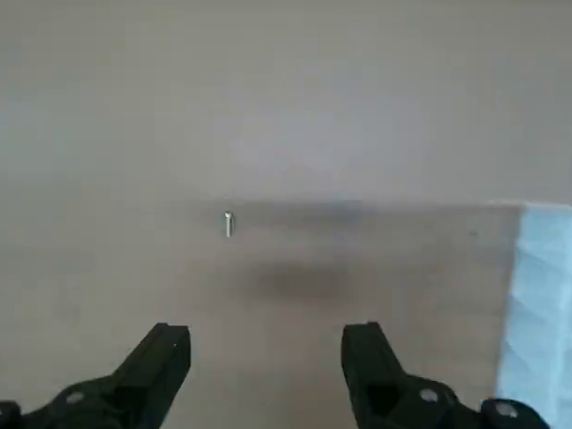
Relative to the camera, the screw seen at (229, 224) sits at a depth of 41.6 centimetres.
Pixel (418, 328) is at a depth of 41.7 centimetres.
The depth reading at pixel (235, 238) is 41.7 centimetres.
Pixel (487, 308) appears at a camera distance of 41.0 centimetres.
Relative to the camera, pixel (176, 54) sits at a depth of 39.9 centimetres.
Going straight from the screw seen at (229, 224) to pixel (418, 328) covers 25.3 centimetres.
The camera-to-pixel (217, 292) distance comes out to 42.5 centimetres.
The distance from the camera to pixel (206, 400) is 44.0 centimetres.
